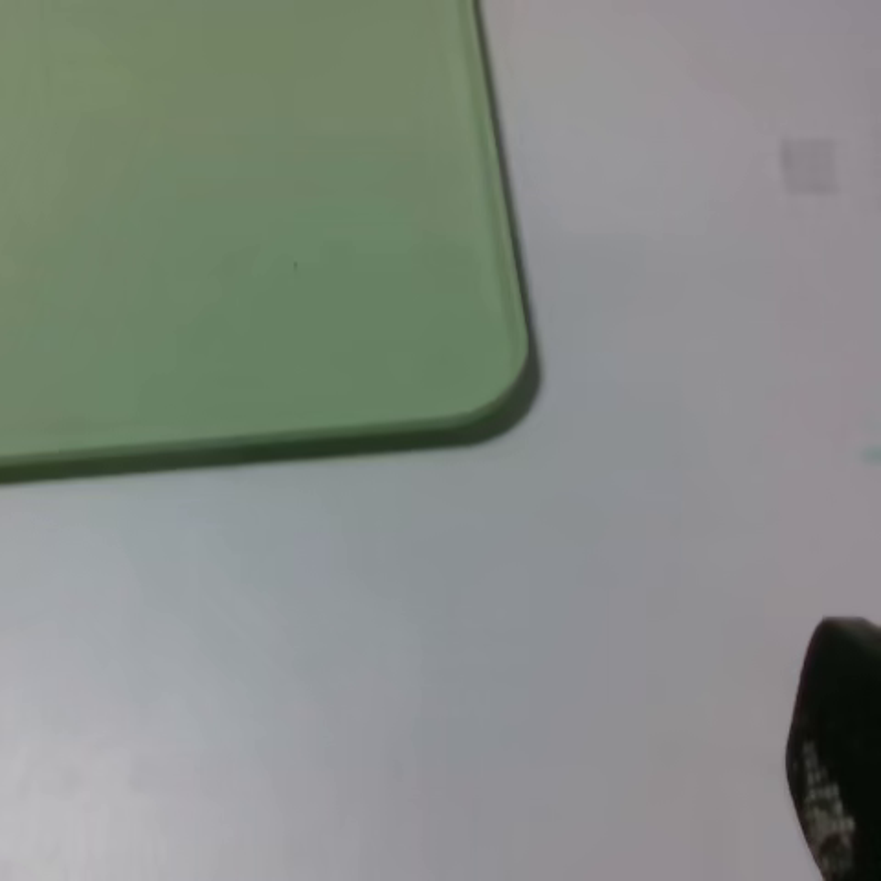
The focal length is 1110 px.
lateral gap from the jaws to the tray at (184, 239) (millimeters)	left by 49
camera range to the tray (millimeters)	454
